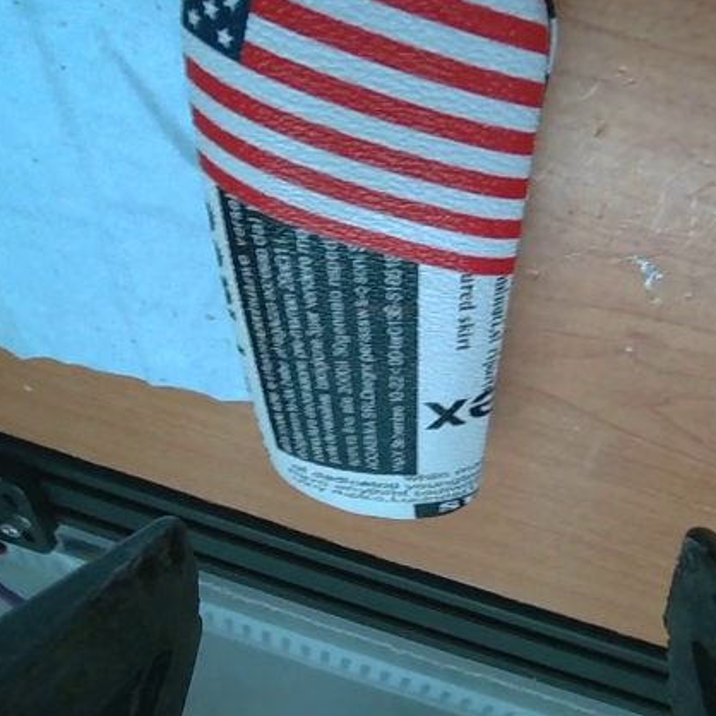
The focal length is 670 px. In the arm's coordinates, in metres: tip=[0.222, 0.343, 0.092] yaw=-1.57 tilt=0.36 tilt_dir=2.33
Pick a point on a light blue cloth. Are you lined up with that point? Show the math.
Light blue cloth: pixel (43, 230)
Where the gripper would land: (505, 315)
Error right in the image ≈ -0.138 m
Error up in the image ≈ -0.017 m (as if seen from straight overhead; perspective puts the point's pixel above the landing spot)
Image right, in the arm's axes = (cos(yaw), sin(yaw)) = (cos(-1.57), sin(-1.57)) = (0.001, -1.000)
Image up, in the arm's axes = (-sin(yaw), cos(yaw)) = (1.000, 0.001)
Move = error right * image right + error up * image up = -0.138 * (0.001, -1.000) + (-0.017) * (1.000, 0.001) = (-0.017, 0.138) m
Goal = tip + move = (0.222, 0.343) + (-0.017, 0.138) = (0.205, 0.481) m
Distance to move = sqrt((-0.017)^2 + 0.138^2) = 0.139 m
Lined up (within 0.02 m)? 0.139 >= 0.02, so no
